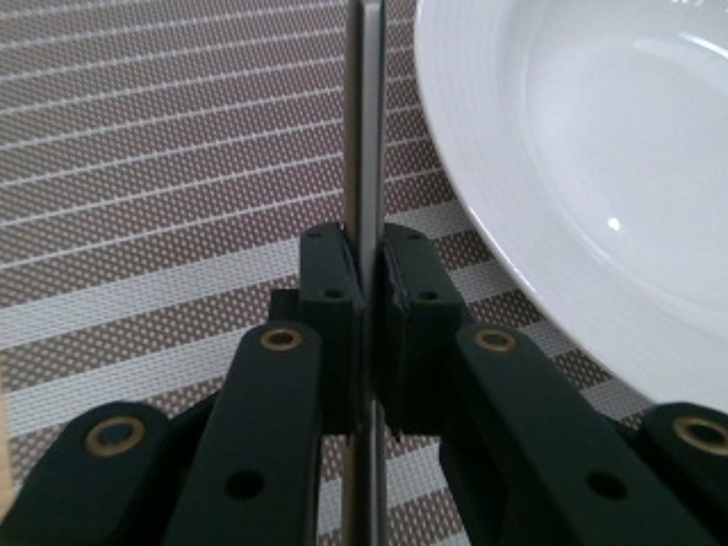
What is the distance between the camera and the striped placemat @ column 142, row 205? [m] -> Maybe 0.142 metres.
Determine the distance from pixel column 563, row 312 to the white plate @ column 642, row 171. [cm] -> It's about 8.7 centimetres.
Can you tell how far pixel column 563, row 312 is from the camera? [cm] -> Somewhere near 11.7 centimetres.
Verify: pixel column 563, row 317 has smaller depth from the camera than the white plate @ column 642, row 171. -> yes
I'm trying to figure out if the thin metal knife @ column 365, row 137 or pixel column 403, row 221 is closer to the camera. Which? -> The thin metal knife @ column 365, row 137, I think.
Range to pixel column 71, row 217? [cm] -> Close to 13.6 centimetres.
